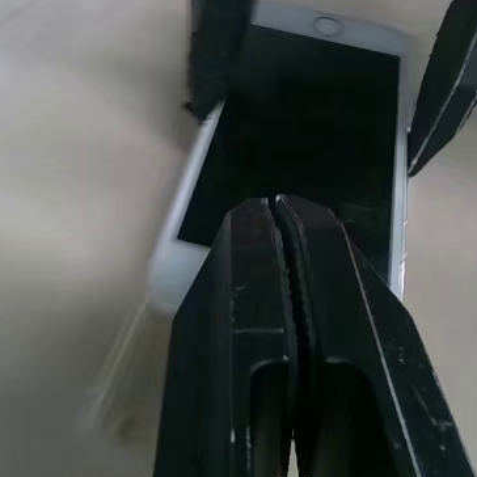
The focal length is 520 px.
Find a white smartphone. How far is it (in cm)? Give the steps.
Pixel: (312, 119)
Edges: (188, 157), (405, 163)
Apparent size = √((405 - 188)² + (163 - 157)²) = 217 px
Real size ≈ 5.6 cm
Distance from the camera = focal length × real size / apparent size = 520 × 5.6 / 217 = 13.4 cm
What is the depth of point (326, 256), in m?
0.071
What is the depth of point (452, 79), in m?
0.124
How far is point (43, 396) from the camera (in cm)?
10.3
